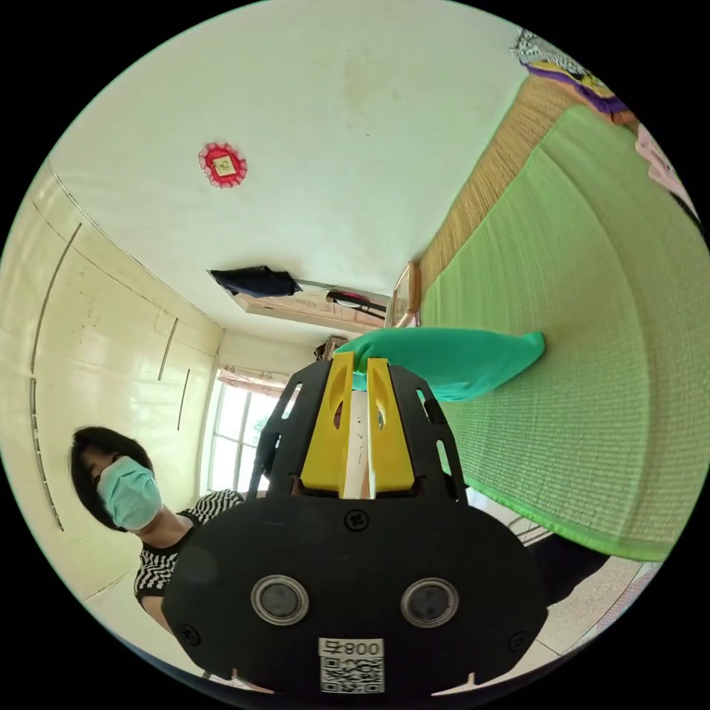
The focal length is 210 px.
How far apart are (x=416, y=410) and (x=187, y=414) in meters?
3.693

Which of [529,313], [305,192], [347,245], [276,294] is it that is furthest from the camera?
[276,294]

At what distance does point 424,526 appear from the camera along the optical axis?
4.2 centimetres

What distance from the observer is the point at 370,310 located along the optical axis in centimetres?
156.7

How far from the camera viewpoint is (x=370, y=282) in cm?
134.1

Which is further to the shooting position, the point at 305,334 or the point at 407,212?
the point at 305,334

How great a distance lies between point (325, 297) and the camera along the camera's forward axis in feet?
5.551

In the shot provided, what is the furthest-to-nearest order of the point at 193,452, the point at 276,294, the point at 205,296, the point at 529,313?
the point at 193,452
the point at 205,296
the point at 276,294
the point at 529,313

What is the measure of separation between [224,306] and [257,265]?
1.274 meters

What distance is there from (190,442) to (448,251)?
4.058 metres

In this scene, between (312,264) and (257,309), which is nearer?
(312,264)

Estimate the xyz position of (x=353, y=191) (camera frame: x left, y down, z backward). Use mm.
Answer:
(12, -685, -670)

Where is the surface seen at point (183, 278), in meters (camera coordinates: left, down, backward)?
(1.708, -0.812, -1.515)

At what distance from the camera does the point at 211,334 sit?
9.332 feet

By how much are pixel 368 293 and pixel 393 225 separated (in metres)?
0.663

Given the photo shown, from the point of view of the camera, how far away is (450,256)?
0.674 m

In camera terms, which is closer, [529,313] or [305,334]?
[529,313]

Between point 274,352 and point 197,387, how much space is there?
4.671 ft

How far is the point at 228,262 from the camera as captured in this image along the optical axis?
4.134 ft

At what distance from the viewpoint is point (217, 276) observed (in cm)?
139.9

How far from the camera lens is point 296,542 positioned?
38mm

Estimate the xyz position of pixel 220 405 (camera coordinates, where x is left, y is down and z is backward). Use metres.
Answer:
(2.455, 0.801, -3.187)

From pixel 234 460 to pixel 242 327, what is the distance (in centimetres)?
235.3
